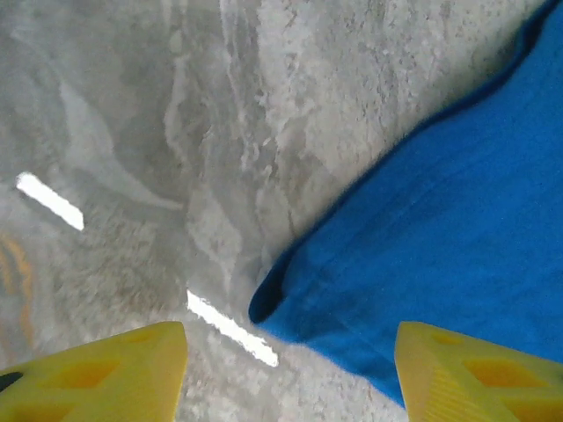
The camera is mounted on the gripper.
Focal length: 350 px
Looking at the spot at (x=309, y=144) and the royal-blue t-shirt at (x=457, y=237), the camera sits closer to the spot at (x=309, y=144).
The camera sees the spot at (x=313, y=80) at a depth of 8.7 centimetres.
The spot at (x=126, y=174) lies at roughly 8.5 centimetres from the camera.
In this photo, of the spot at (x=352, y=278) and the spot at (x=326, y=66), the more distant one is the spot at (x=352, y=278).
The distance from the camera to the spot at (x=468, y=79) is 9.7 centimetres.
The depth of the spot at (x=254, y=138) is 8.9 centimetres.
